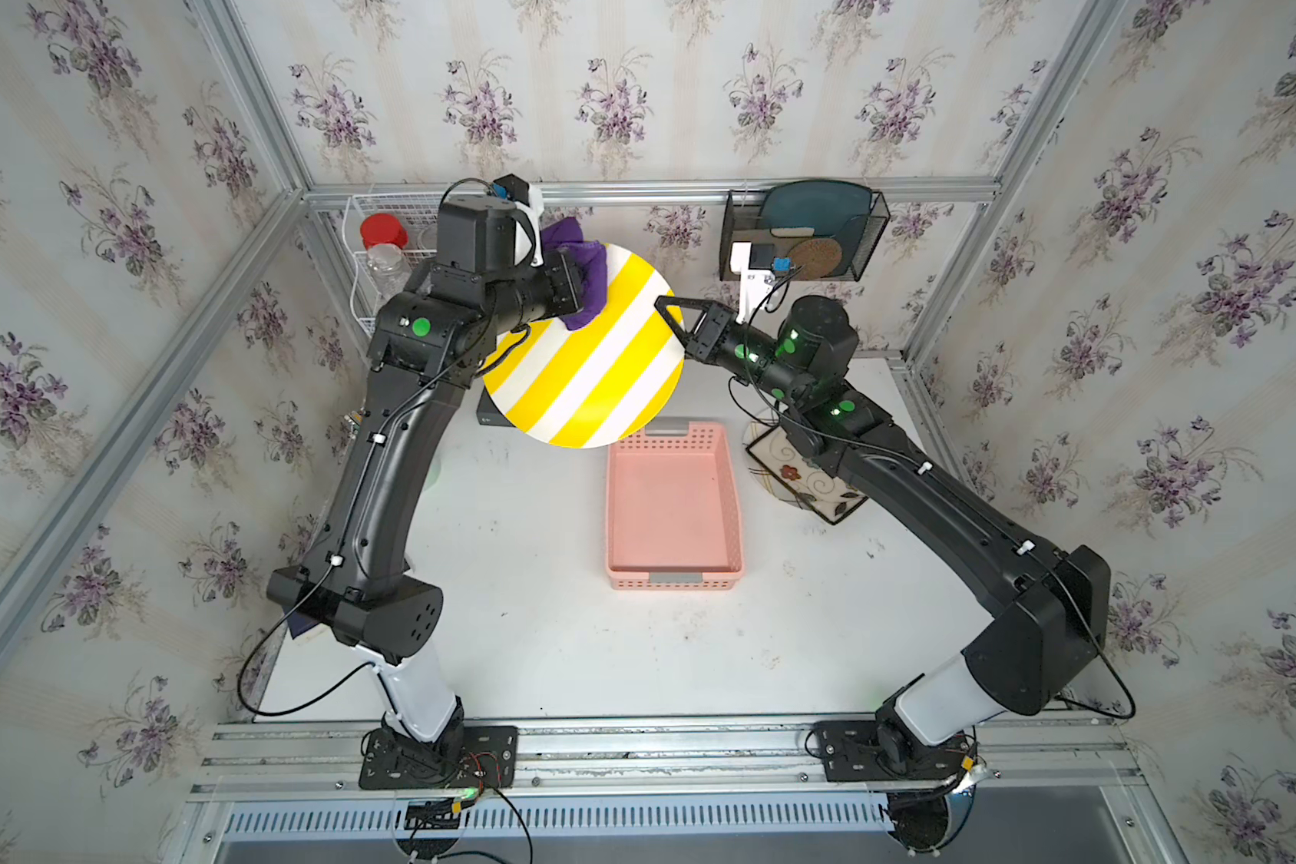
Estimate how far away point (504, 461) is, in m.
1.068
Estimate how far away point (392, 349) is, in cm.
44.5
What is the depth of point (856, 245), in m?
0.984
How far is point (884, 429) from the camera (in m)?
0.549
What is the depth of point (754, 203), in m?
0.992
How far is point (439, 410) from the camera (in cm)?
45.0
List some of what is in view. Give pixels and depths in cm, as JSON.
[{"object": "teal plate in holder", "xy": [829, 210], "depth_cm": 93.9}, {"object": "red lidded jar", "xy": [375, 229], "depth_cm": 92.8}]
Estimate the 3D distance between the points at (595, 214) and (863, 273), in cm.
50.0
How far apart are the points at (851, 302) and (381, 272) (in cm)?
90.9
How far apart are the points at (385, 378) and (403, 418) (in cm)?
3.7
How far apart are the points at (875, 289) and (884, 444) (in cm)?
74.6
